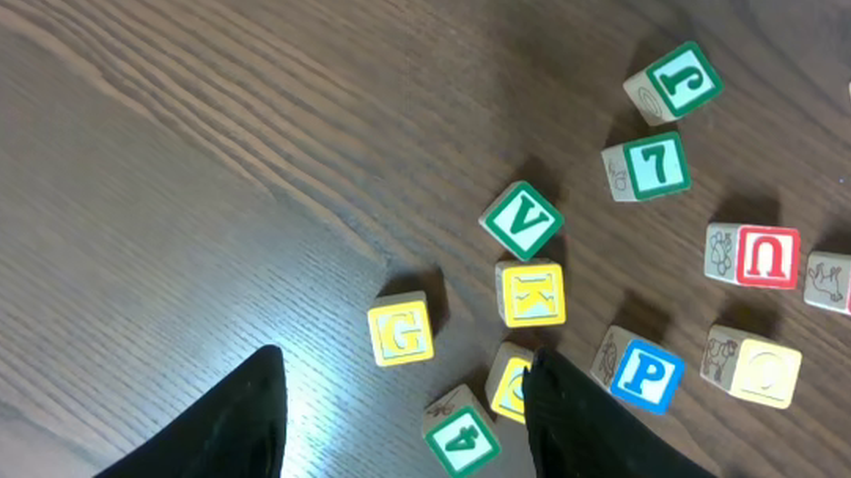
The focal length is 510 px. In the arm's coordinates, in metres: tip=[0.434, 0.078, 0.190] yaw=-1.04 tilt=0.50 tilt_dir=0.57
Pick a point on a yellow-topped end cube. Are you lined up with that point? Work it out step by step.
Yellow-topped end cube: pixel (400, 313)
Where the gripper would land: (406, 269)
Offset right in the picture ≈ -0.003 m
Offset up in the picture ≈ -0.019 m
Picture right, in the arm's axes = (cos(yaw), sin(yaw)) = (cos(-1.04), sin(-1.04)) = (0.506, -0.862)
Picture up, in the arm's axes = (-sin(yaw), cos(yaw)) = (0.862, 0.506)
Move = offset right * picture right + offset up * picture up = -0.003 * (0.506, -0.862) + (-0.019) * (0.862, 0.506) = (-0.018, -0.007) m
Goal = tip + move = (0.434, 0.078) + (-0.018, -0.007) = (0.416, 0.071) m
Length of the move = sqrt((-0.018)^2 + (-0.007)^2) = 0.019 m
Lined up (within 0.02 m)? 0.019 < 0.02, so yes
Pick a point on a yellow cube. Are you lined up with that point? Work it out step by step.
Yellow cube: pixel (529, 280)
Where the gripper would land: (406, 269)
Offset right in the picture ≈ 0.062 m
Offset up in the picture ≈ -0.001 m
Picture right, in the arm's axes = (cos(yaw), sin(yaw)) = (cos(-1.04), sin(-1.04)) = (0.506, -0.862)
Picture up, in the arm's axes = (-sin(yaw), cos(yaw)) = (0.862, 0.506)
Move = offset right * picture right + offset up * picture up = 0.062 * (0.506, -0.862) + (-0.001) * (0.862, 0.506) = (0.031, -0.054) m
Goal = tip + move = (0.434, 0.078) + (0.031, -0.054) = (0.465, 0.024) m
Length of the move = sqrt(0.031^2 + (-0.054)^2) = 0.062 m
Lined up (within 0.02 m)? 0.062 >= 0.02, so no
